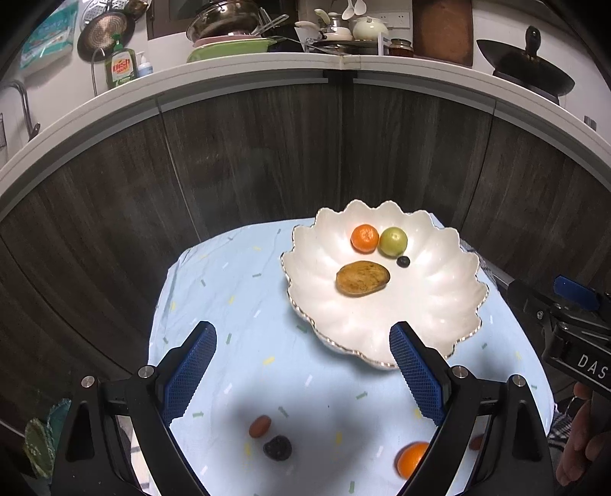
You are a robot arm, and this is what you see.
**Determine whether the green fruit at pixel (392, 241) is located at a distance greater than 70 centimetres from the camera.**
No.

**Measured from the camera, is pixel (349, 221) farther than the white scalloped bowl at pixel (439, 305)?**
Yes.

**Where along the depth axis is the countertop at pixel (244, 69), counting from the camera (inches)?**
About 12.5 inches.

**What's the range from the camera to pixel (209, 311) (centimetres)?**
About 32.0 centimetres.

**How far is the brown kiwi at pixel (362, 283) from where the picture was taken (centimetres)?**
About 30.5 centimetres.

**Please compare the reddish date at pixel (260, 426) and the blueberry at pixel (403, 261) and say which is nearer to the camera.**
The reddish date.

